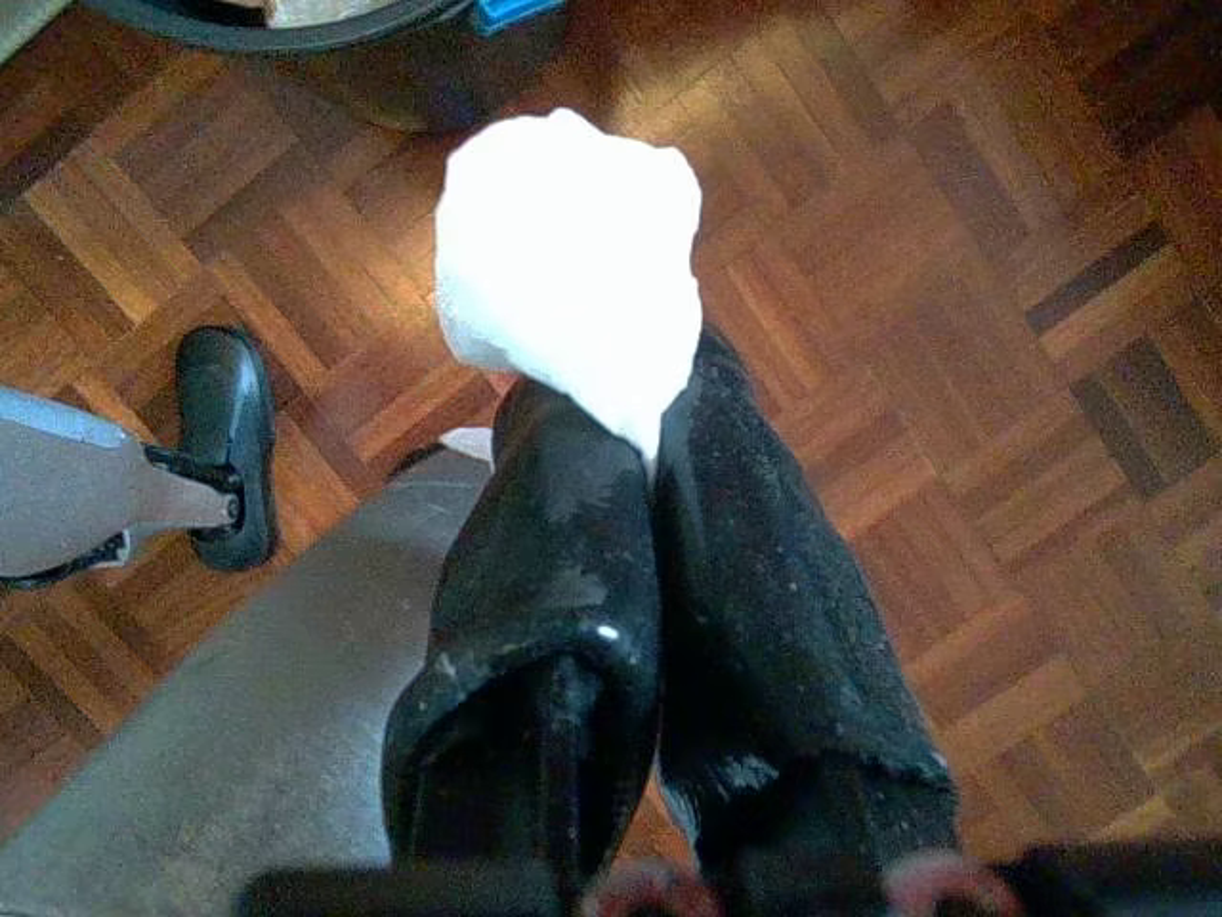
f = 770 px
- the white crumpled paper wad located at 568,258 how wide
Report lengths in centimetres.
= 2.6
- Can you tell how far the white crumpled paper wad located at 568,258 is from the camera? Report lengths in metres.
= 0.066
